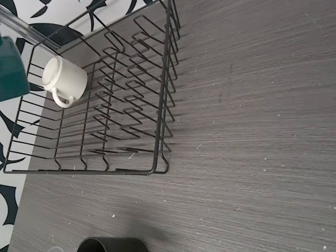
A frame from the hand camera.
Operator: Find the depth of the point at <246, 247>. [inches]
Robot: 13.0 in.
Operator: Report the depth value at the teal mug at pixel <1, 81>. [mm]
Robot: 305 mm.
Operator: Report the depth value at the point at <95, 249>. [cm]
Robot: 37.7 cm.
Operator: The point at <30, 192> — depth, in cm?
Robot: 65.3 cm.
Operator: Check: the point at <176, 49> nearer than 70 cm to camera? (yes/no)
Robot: Yes.
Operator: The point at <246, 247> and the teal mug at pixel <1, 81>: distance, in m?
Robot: 0.384 m.
